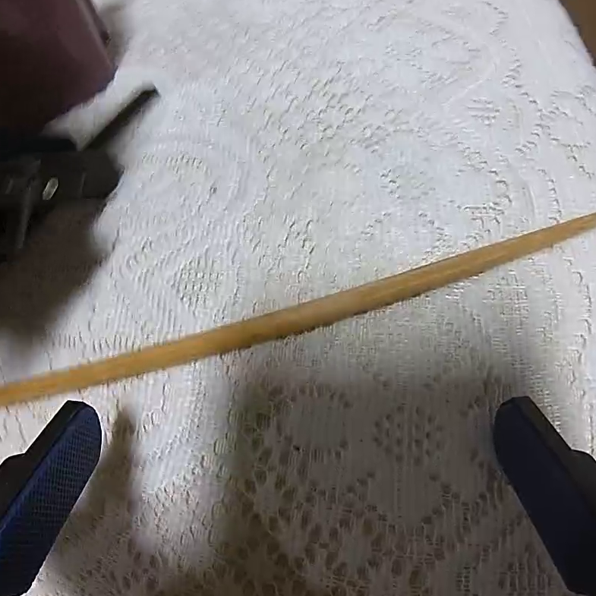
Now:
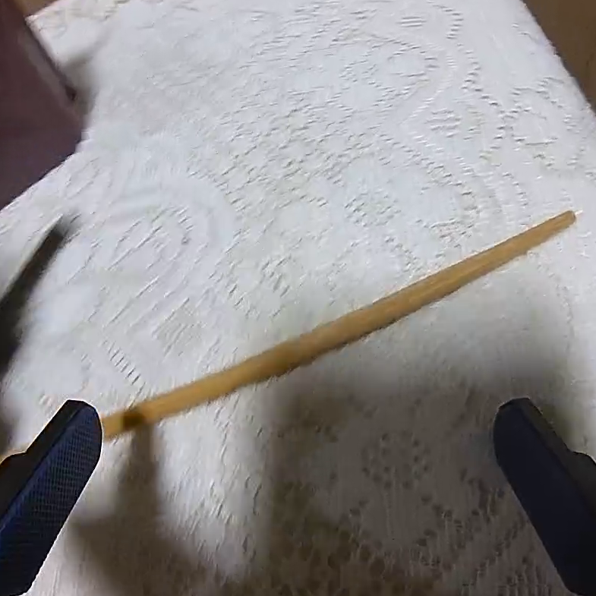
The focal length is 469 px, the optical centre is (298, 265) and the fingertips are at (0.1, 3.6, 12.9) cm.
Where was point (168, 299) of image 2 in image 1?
[188, 246]
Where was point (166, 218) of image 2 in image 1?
[193, 166]
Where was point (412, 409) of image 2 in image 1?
[429, 384]
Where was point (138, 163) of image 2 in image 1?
[168, 110]
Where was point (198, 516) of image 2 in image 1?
[196, 473]
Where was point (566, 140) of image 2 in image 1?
out of view
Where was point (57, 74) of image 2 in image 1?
[93, 15]
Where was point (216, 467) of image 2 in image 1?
[220, 423]
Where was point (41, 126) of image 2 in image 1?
[73, 61]
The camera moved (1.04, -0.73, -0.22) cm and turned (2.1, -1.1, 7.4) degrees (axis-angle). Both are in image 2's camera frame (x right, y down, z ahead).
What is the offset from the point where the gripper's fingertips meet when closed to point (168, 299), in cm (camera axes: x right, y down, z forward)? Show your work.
Match in image 1: (188, 246)
Lens distortion: small
Corrected for the turn = (188, 246) rotated by (-2.1, 1.1, -7.4) degrees = (197, 277)
Disparity in x = 197 - 168 = 29 px
Pixels from centre = 197 - 298 = -101 px
Depth = (focal length · move right - pixels from centre · move ahead) / disparity = (469 · 1.04 - (-101) · (-0.22)) / 29 = (487.76 - 22.22) / 29 = 465.54 / 29 = 16.1 cm
Right of the camera = (x - centre x) · depth / focal length = (168 - 298) · 16.1 / 469 = -4.5 cm
Down from the camera = (y - centre y) · depth / focal length = (299 - 265) · 16.1 / 469 = 1.2 cm
From the fingertips = (right, down, depth) - fingertips = (-4.5, 1.2, 16.1) - (0.1, 3.6, 12.9) = (-4.6, -2.4, 3.2) cm
Would the fingertips close on that exact spot? no
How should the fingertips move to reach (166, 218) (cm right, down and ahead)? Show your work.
Match in image 1: (193, 166)
Lens distortion: small
Corrected for the turn = (193, 166) rotated by (-2.1, 1.1, -7.4) degrees = (192, 198)
Disparity in x = 192 - 166 = 26 px
Pixels from centre = 192 - 298 = -106 px
Depth = (focal length · move right - pixels from centre · move ahead) / disparity = (469 · 1.04 - (-106) · (-0.22)) / 26 = (487.76 - 23.32) / 26 = 464.44 / 26 = 17.9 cm
Right of the camera ≈ -5.2 cm
Down from the camera ≈ -1.8 cm
From the fingertips = (right, down, depth) - fingertips = (-5.2, -1.8, 17.9) - (0.1, 3.6, 12.9) = (-5.3, -5.4, 5.0) cm
Would the fingertips close on that exact spot? no
